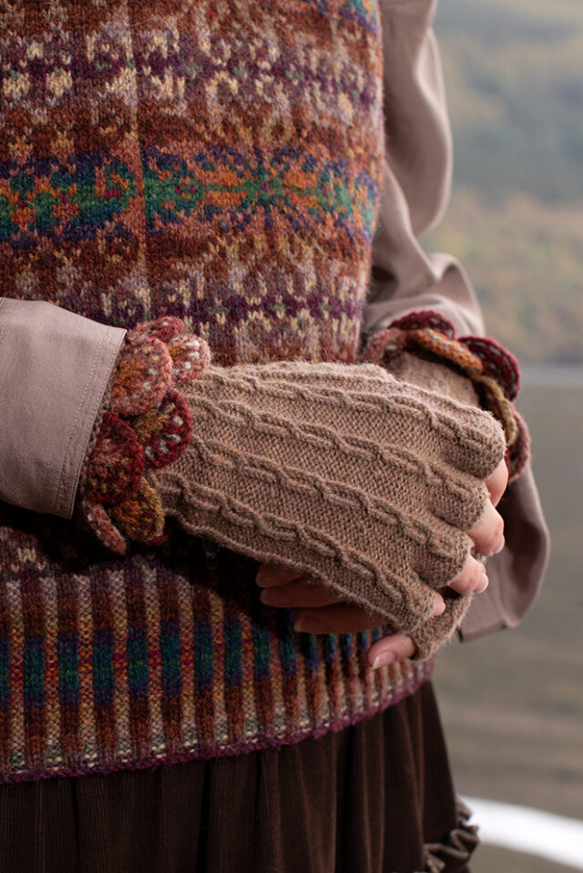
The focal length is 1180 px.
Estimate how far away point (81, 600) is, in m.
0.537
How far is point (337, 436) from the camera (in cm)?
49.9
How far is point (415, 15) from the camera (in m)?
0.658
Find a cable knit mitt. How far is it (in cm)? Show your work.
Location: (335, 477)
Edge pixels: (190, 439), (477, 516)
Apparent size = √((477 - 190)² + (516 - 439)²) = 297 px
Physical size ≈ 12.6 cm
Depth = focal length · physical size / apparent size = 1180 · 12.6 / 297 = 50.1 cm
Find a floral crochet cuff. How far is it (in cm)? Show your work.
Location: (139, 434)
Edge pixels: (107, 547), (172, 317)
Apparent size = √((172 - 107)² + (547 - 317)²) = 239 px
Physical size ≈ 9.9 cm
Depth = focal length · physical size / apparent size = 1180 · 9.9 / 239 = 48.9 cm
